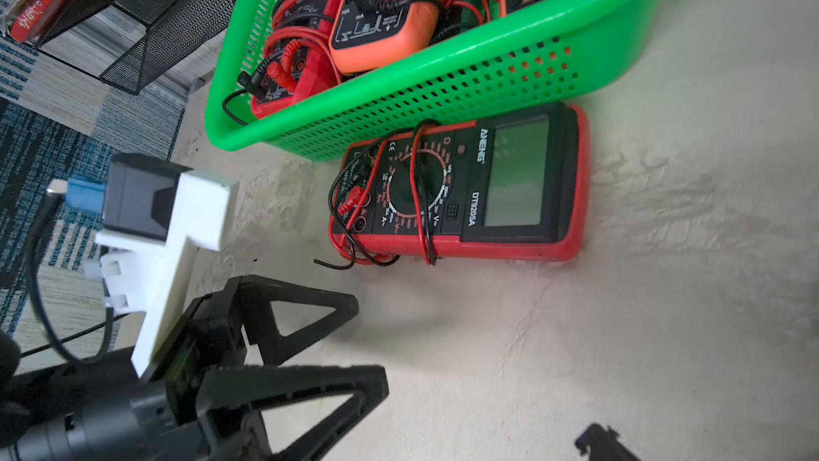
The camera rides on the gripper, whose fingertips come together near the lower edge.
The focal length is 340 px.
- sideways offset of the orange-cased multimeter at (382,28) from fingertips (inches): left 1.1
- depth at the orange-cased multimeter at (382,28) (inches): 8.8
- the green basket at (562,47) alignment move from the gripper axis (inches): right 2.8, up 4.0
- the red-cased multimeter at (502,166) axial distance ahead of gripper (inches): 5.8
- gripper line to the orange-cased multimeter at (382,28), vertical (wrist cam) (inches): up 4.6
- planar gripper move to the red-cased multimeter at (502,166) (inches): right 1.9, up 1.7
